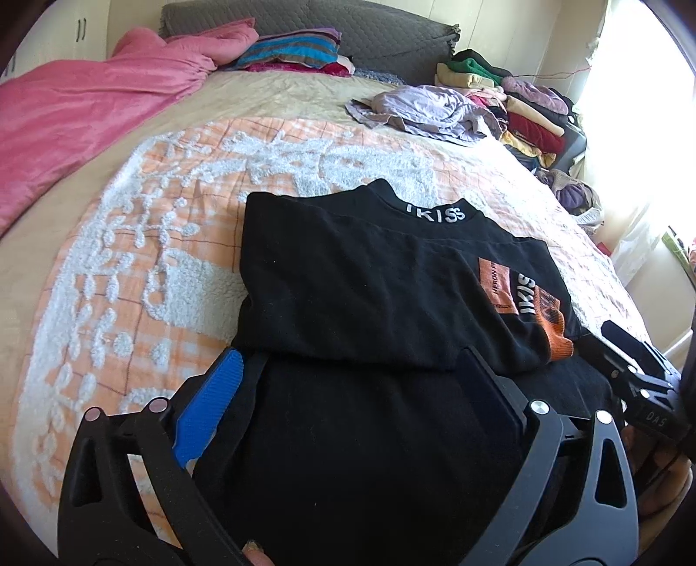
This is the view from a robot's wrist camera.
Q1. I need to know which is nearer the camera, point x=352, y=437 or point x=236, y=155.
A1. Point x=352, y=437

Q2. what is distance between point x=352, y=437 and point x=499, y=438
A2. 9.3 cm

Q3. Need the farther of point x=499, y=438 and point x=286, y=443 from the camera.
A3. Point x=286, y=443

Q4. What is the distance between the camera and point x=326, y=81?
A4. 100.3 cm

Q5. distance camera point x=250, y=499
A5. 9.5 cm

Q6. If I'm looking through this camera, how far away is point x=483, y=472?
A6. 12.2 cm

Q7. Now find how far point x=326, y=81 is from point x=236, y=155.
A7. 98.1 cm

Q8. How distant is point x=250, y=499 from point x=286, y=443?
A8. 4.0 cm

